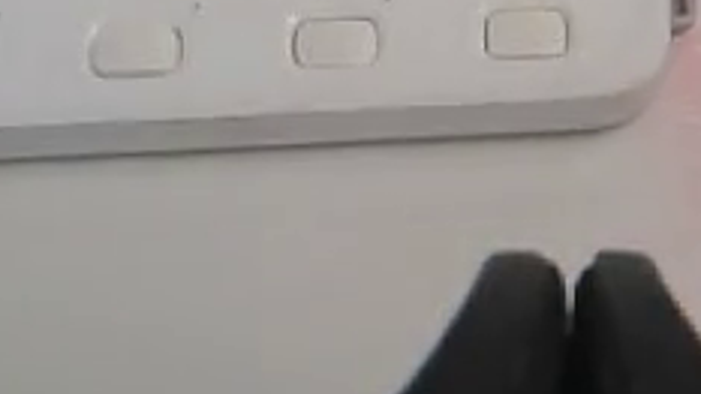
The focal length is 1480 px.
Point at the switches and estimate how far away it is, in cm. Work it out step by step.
Location: (133, 49)
Opposite edges: (88, 48), (182, 48)
Span in pixels = 182 - 88 = 94 px
Actual span ≈ 2.0 cm
Distance from the camera = focal length × actual span / span in pixels = 1480 × 2.0 / 94 = 31.5 cm
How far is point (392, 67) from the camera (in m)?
0.323
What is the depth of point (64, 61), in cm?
32.4
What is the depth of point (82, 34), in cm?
32.6
